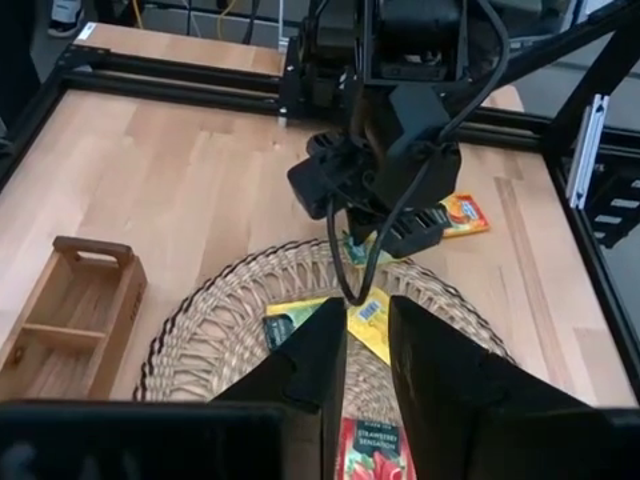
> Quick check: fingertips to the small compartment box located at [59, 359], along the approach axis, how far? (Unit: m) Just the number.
0.229
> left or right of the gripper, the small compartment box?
left
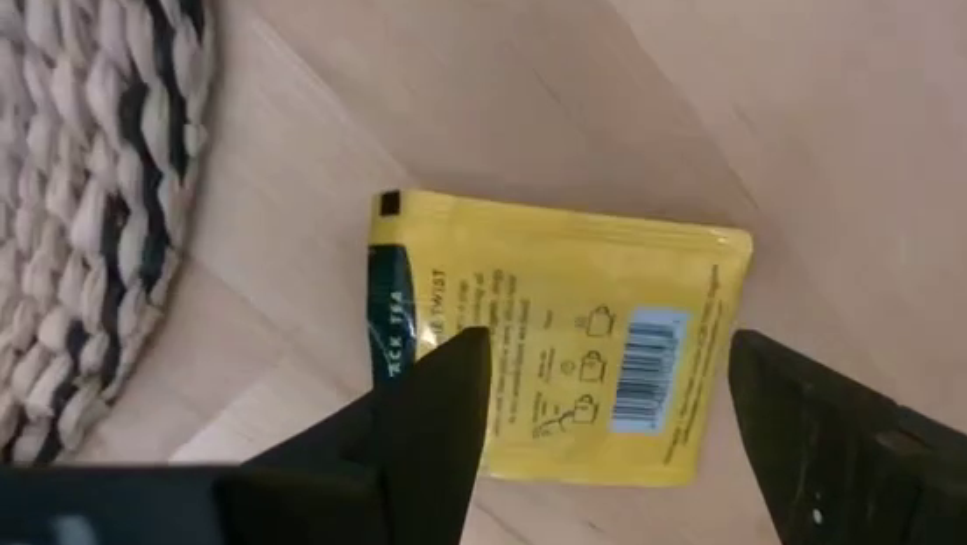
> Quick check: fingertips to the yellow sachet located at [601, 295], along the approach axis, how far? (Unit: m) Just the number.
0.011
